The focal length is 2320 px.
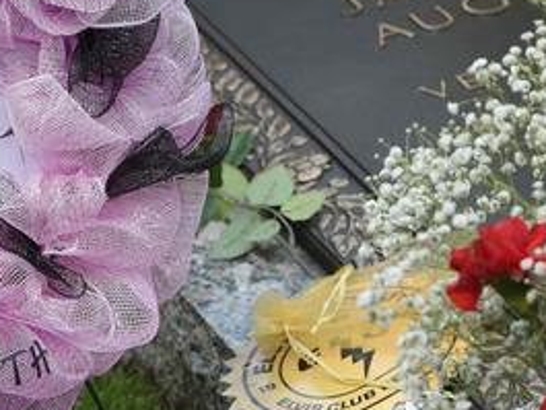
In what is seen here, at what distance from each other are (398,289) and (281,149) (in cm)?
78

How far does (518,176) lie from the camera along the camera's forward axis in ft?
10.4

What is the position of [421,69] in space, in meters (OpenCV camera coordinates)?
(0.22, -0.21, 3.51)

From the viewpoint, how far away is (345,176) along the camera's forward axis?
3337 millimetres

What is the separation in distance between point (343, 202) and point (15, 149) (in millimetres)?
696

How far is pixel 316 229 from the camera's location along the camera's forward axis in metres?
3.27

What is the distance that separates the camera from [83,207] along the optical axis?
2.64m

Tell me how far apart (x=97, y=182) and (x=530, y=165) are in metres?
0.57

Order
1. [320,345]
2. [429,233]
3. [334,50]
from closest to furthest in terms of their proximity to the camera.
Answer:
[429,233]
[320,345]
[334,50]

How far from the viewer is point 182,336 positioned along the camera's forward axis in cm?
323

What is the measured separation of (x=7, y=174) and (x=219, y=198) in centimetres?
69

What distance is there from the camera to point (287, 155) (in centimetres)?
341

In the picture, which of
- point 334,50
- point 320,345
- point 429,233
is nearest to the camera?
point 429,233

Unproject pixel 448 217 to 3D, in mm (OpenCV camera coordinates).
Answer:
(209, 14, 2794)

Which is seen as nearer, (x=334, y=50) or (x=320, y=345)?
(x=320, y=345)

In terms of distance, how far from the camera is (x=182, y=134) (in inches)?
109

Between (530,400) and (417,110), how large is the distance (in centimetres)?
79

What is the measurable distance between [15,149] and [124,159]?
5.2 inches

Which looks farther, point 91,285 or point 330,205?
point 330,205

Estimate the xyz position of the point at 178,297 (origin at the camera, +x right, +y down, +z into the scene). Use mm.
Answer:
(-131, 128, 3217)

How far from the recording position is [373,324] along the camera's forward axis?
2.96 metres

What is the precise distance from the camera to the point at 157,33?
2735 millimetres

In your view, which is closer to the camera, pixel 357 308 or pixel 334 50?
pixel 357 308
